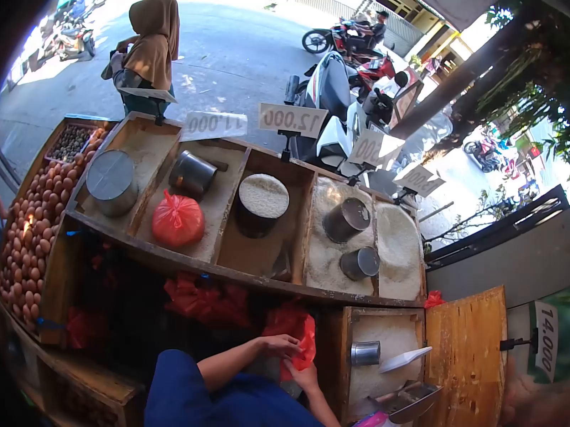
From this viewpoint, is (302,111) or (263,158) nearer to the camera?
(302,111)

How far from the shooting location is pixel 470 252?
2.543 feet

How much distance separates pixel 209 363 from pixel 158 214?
47.1 cm

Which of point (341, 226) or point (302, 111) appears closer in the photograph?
point (302, 111)

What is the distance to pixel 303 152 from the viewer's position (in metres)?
1.629

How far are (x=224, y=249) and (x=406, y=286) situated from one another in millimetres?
788

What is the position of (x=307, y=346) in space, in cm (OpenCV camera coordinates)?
(5.4, 37.2, 53.0)

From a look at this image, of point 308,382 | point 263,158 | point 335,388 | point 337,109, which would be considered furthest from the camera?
point 337,109

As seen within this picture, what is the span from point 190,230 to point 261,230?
0.328 meters

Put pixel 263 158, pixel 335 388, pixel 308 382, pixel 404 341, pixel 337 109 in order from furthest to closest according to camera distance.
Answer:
pixel 337 109
pixel 263 158
pixel 404 341
pixel 335 388
pixel 308 382

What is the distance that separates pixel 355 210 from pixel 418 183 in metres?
0.364

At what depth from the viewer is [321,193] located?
0.862 meters

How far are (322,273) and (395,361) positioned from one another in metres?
0.407

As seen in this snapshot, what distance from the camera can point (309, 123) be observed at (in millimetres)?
715

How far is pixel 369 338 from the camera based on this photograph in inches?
25.21

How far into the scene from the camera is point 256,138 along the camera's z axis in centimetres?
192.8

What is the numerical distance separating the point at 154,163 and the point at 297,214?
0.652 m

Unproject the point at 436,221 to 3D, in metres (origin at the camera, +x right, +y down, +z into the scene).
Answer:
(1.964, 0.089, 2.362)

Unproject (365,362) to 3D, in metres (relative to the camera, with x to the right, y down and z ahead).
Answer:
(0.240, 0.468, 0.535)

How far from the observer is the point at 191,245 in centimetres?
66.8

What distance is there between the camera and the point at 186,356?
317mm

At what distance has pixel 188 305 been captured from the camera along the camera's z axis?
0.678 metres
